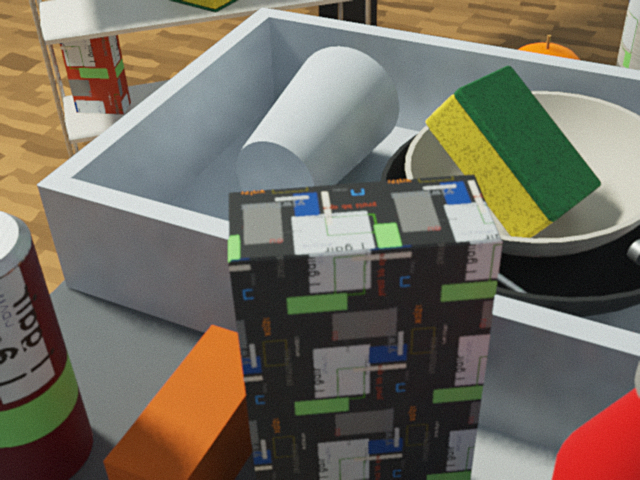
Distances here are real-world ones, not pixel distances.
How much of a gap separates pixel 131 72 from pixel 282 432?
1.855 meters

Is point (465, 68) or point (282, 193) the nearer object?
point (282, 193)

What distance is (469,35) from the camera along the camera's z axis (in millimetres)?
2153

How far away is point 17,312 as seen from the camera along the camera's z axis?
331 mm

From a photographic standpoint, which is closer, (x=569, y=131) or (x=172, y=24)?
(x=569, y=131)

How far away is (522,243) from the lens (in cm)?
44.2

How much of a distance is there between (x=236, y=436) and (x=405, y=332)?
0.134 metres

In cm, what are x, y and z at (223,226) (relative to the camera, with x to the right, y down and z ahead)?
(-4.9, -0.7, 42.8)

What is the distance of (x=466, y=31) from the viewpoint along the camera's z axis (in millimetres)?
2172

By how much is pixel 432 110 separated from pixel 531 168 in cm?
17.1

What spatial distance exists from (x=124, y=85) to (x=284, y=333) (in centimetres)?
129.5

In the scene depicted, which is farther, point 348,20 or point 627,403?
point 348,20

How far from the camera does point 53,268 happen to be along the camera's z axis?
57.80 inches

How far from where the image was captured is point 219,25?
225.0cm

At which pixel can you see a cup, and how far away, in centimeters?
(321, 123), 51.8 centimeters

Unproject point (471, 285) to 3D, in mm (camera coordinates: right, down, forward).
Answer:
(50, 15, 277)

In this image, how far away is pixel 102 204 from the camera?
447 millimetres

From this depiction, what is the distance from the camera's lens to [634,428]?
0.215 m
